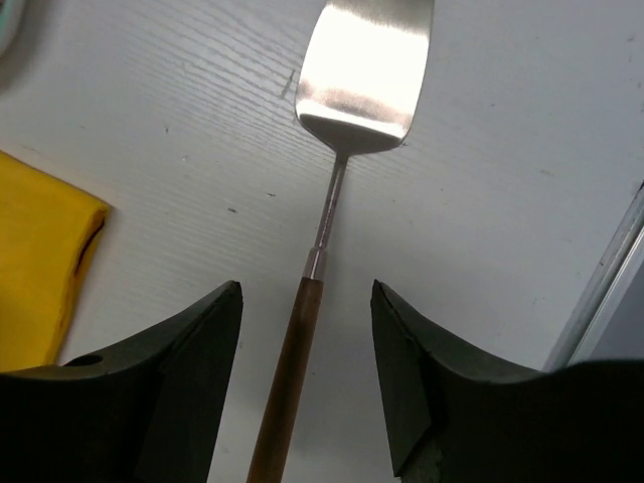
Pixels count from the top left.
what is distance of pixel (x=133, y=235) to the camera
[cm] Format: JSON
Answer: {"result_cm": 20.8}
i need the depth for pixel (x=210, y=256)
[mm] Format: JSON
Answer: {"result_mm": 210}
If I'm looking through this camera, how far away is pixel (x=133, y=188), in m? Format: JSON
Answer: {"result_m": 0.204}
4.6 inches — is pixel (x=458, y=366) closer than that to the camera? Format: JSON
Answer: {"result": true}
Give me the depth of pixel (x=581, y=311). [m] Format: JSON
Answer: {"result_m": 0.218}
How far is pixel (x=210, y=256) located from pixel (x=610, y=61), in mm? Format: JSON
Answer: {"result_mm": 225}
